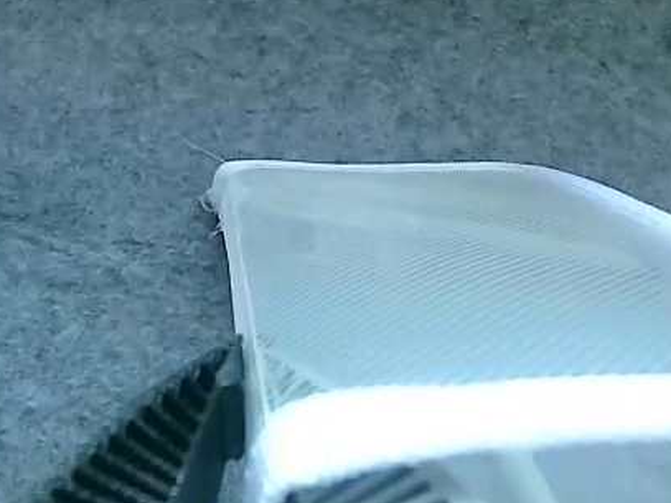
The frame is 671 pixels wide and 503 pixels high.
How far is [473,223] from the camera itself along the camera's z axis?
0.983ft

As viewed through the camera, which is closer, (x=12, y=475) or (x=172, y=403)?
(x=172, y=403)

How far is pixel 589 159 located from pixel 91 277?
0.213 meters

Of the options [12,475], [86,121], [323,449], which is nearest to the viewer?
[323,449]

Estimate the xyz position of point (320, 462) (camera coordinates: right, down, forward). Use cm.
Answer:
(-0.2, 2.8, 9.9)

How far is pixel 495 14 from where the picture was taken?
35.6cm

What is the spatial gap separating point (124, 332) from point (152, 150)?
0.256ft

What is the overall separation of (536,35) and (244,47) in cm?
13.4

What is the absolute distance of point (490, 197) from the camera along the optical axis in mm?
310

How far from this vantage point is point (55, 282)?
0.278 meters

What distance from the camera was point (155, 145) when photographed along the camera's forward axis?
12.02 inches

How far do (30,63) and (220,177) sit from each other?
0.098m

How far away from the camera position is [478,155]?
0.325m

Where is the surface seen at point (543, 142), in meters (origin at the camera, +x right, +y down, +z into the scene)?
(0.089, -0.047, 0.331)

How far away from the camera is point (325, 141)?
31.8cm

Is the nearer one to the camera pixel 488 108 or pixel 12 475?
pixel 12 475

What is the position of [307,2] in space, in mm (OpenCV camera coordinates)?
(-13, -115, 344)

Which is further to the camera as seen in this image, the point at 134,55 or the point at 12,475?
the point at 134,55

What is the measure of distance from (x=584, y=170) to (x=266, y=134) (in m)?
0.136

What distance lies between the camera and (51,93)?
1.006ft

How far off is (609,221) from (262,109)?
5.80 inches

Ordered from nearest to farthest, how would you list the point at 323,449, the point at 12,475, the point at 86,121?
the point at 323,449, the point at 12,475, the point at 86,121

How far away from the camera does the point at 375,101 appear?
0.329 meters
